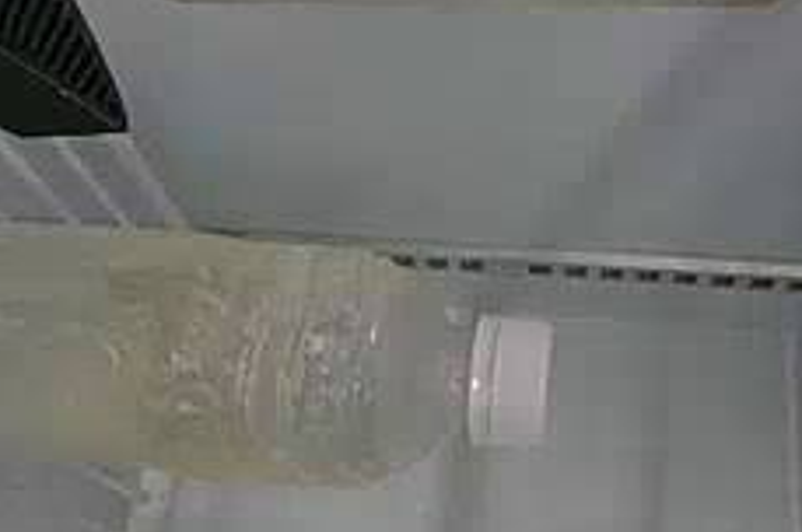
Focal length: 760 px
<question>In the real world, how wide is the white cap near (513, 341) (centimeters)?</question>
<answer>1.7 cm.</answer>
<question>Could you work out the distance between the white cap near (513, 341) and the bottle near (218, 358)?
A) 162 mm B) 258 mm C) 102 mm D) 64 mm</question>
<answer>D</answer>
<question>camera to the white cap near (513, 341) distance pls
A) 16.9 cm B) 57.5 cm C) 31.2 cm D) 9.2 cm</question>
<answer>A</answer>
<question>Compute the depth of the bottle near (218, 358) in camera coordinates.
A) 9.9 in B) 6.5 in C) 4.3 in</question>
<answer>B</answer>
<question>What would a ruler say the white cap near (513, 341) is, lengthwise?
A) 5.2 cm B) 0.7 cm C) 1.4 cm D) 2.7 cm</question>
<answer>D</answer>
